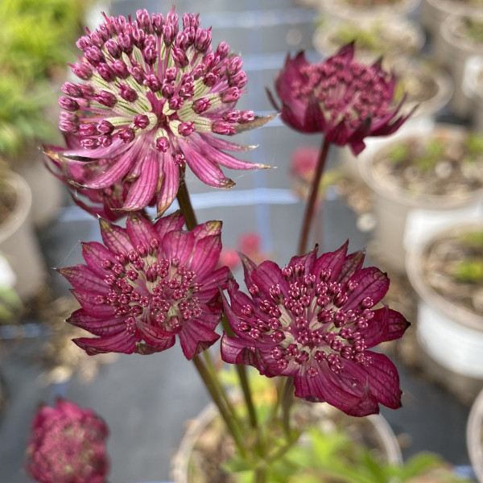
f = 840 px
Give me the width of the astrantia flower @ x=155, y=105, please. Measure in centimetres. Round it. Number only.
3

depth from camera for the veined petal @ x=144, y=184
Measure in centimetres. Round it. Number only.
15

